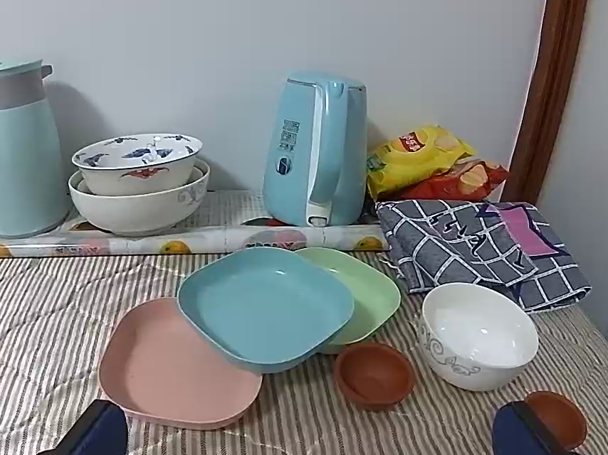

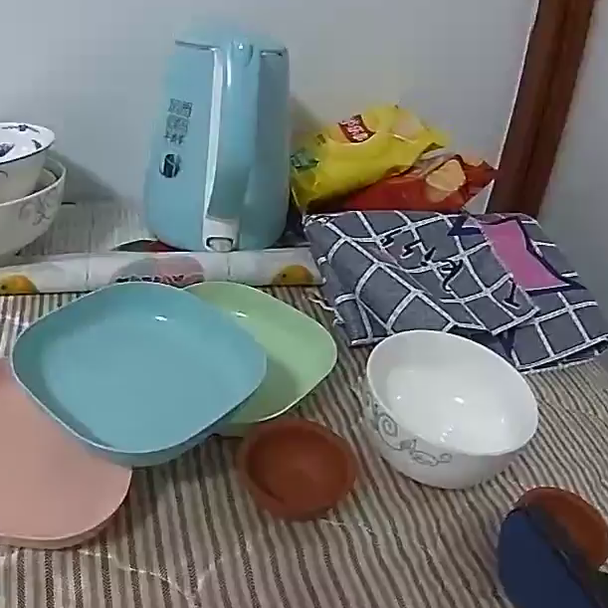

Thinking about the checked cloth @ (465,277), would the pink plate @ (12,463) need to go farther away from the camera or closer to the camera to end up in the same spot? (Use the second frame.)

farther

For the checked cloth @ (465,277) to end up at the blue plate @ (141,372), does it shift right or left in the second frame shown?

left

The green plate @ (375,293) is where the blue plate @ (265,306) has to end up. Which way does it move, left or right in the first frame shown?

right

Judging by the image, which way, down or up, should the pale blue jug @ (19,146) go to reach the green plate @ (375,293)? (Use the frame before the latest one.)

down

